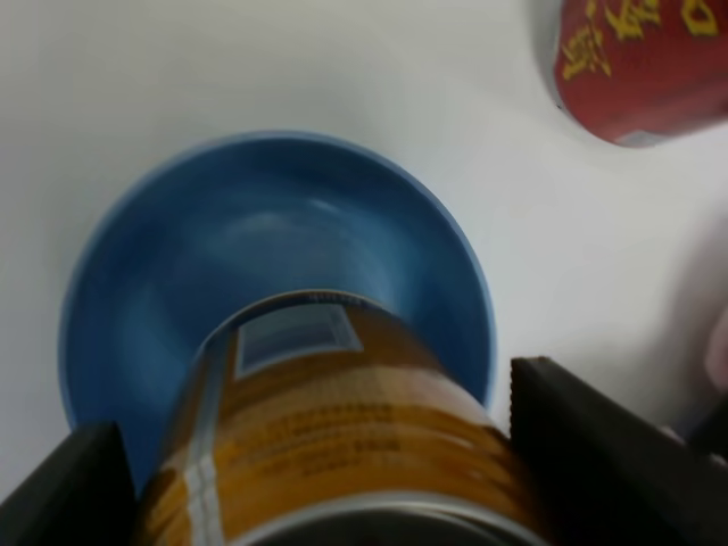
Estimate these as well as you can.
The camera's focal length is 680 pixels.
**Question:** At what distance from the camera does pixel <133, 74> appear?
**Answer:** about 0.205 meters

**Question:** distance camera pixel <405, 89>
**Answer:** about 0.214 meters

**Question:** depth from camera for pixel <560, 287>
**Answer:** about 0.216 meters

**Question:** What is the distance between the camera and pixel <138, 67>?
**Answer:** about 0.205 meters

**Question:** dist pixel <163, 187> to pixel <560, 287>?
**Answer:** about 0.124 meters

